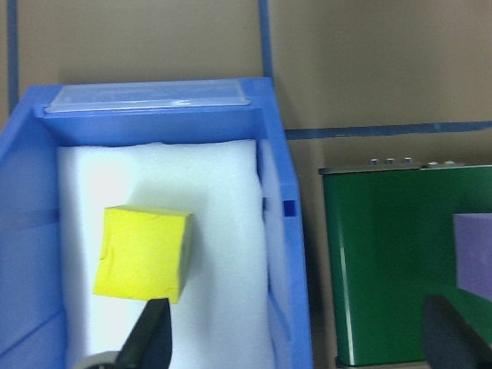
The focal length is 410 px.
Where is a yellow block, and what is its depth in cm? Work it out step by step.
Location: (145, 247)
Opposite edges: (138, 298), (149, 208)
Size in pixels = sqrt((149 - 138)^2 + (298 - 208)^2) = 91 px
Physical size: about 6.2 cm
Distance from the camera = focal length * physical size / size in pixels = 410 * 6.2 / 91 = 27.9 cm
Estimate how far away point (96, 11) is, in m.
0.393
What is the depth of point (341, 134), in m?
0.401
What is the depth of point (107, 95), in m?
0.326
